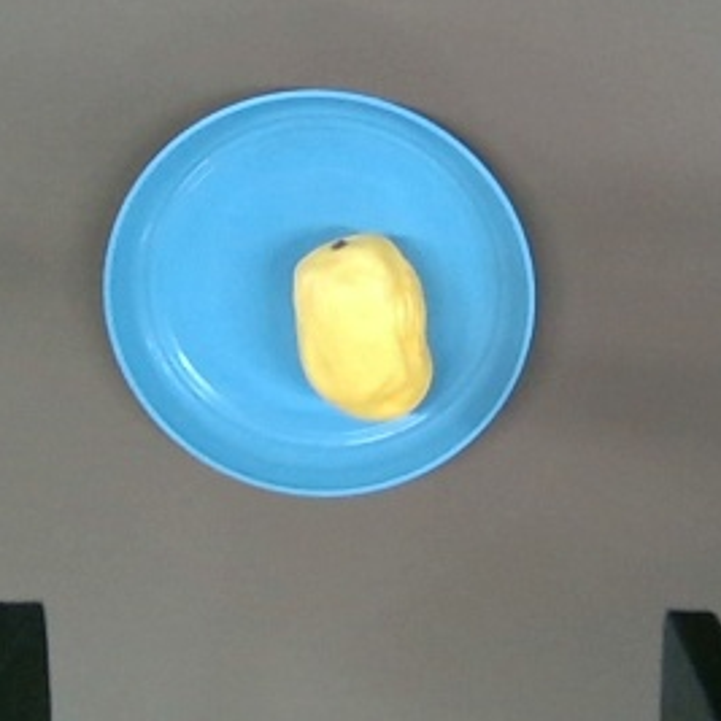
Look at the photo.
Input: What's the distance to the light-blue plate from the camera position (centimeters)? Digits only.
Output: 48.4
Input: Does the light-blue plate measure less than 28 cm from side to side?
Output: yes
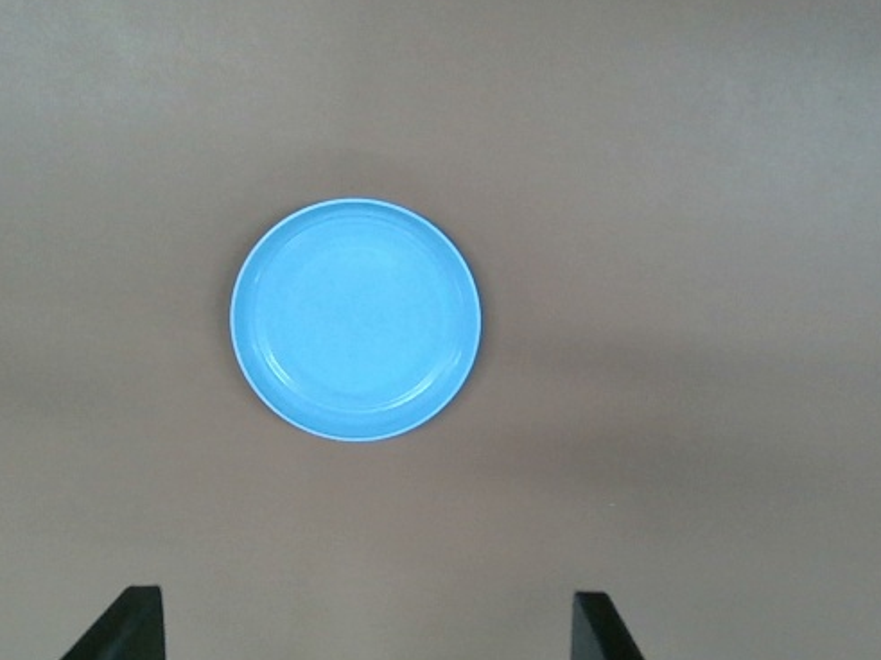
Input: What's the distance to the light-blue plate from the camera position (centimeters)? Digits only.
Output: 57.2
